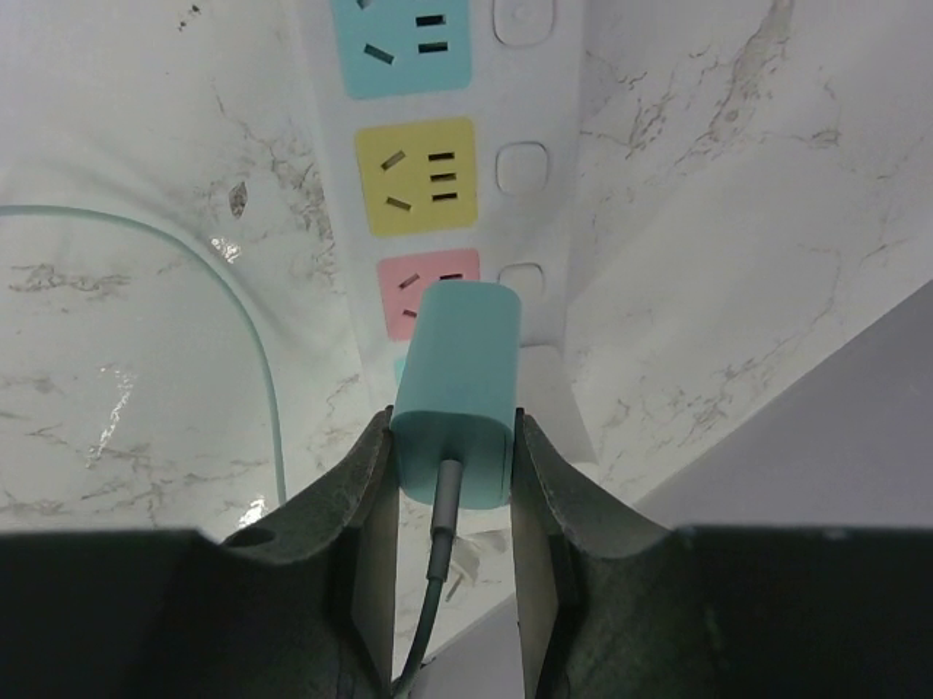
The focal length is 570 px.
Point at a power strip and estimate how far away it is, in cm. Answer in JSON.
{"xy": [445, 115], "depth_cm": 15.9}
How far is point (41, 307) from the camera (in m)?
0.21
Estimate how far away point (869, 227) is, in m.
0.24
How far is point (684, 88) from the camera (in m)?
0.19
